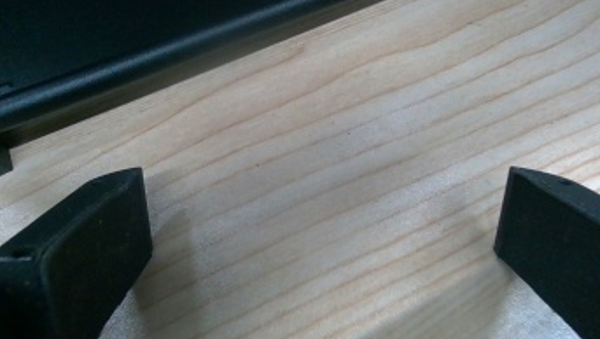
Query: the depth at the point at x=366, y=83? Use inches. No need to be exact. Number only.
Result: 5
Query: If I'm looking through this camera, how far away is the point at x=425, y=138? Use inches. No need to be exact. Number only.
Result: 4
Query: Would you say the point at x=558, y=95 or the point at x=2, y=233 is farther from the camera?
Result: point at x=558, y=95
